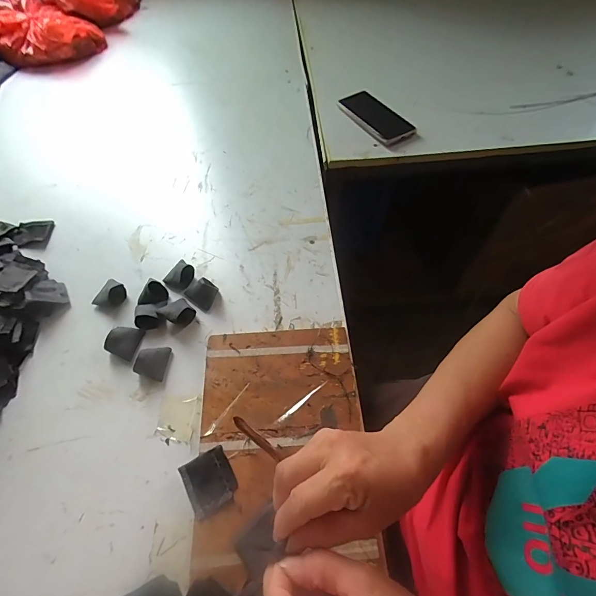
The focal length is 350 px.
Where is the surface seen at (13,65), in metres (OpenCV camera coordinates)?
(-0.661, -0.539, 0.812)

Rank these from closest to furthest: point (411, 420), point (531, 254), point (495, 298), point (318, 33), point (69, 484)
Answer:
point (411, 420) → point (69, 484) → point (318, 33) → point (531, 254) → point (495, 298)

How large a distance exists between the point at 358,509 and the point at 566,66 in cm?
94.9

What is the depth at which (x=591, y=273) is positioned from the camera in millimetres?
244

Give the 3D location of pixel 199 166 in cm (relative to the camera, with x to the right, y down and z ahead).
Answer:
(-17.6, -23.5, 62.5)

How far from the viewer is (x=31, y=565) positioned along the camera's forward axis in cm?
33.9

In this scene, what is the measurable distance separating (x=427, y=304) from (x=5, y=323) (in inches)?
41.96

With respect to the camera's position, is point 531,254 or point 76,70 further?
point 531,254

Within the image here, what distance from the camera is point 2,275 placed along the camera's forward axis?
18.85 inches

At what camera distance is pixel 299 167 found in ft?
2.016

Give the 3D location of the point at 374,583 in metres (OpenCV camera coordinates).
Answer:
(0.046, 0.171, 0.209)

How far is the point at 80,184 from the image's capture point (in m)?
0.613

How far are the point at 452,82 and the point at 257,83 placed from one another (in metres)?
0.429

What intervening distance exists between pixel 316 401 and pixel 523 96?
86.7 centimetres

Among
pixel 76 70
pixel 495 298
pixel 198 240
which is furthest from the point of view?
pixel 495 298

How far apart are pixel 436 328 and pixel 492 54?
0.818 metres

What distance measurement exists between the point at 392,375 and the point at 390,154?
0.908 meters

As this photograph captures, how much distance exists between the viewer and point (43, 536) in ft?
1.152

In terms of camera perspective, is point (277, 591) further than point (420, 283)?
No

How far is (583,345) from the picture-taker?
0.237 m

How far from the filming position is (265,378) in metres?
0.420

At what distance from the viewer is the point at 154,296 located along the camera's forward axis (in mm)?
476

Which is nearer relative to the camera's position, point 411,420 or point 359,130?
point 411,420
